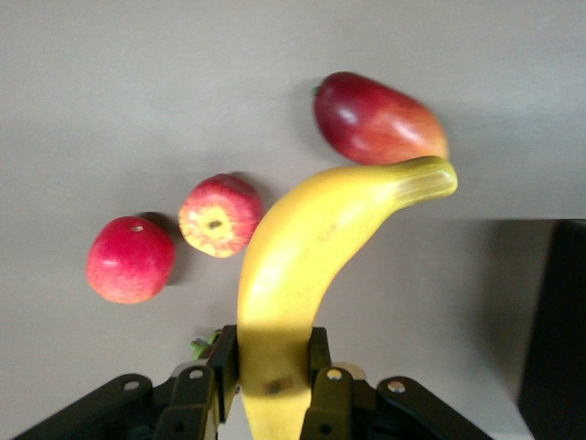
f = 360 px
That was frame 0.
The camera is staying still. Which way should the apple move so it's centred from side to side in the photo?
right
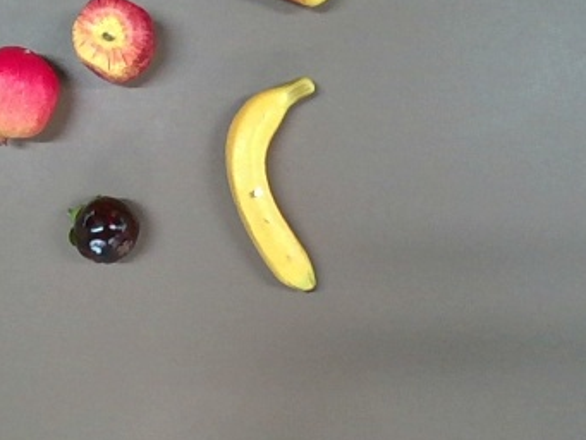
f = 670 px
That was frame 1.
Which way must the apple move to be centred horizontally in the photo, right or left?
right
